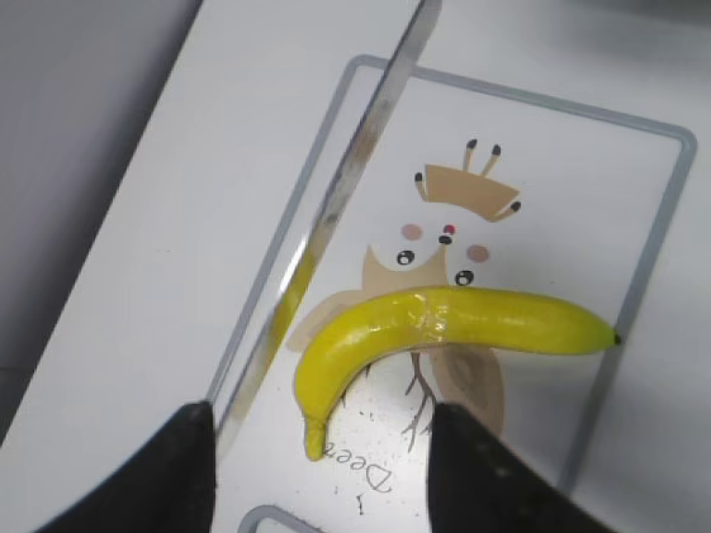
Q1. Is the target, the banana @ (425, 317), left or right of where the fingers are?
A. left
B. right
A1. B

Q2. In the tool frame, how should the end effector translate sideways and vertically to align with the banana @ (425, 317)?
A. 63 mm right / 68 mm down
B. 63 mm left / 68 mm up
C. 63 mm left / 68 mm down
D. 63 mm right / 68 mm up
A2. A

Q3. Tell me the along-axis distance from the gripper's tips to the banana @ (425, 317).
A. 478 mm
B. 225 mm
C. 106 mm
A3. B

